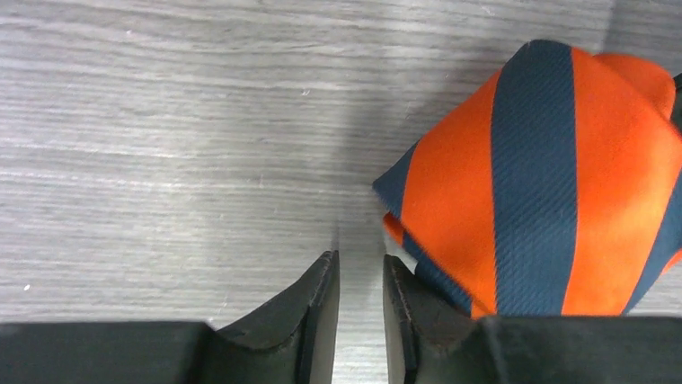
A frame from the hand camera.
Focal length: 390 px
[INFO] jaw tip to the cloth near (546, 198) distance: 76 mm.
